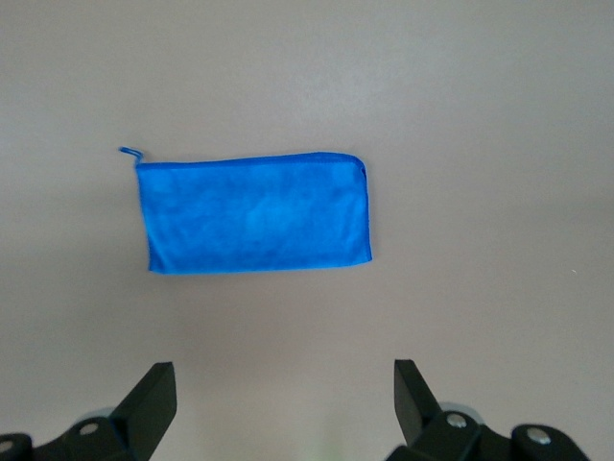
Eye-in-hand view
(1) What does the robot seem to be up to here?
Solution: It seems to be getting ready to pick up or fold a blue cloth.
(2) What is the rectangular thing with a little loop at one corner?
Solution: A folded cloth or towel
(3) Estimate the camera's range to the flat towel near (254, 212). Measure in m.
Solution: 0.488 m
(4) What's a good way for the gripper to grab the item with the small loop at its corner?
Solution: Pinch it by an edge or corner
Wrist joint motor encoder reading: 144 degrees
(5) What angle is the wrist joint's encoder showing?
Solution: The wrist joint encoder reads 144 degrees.
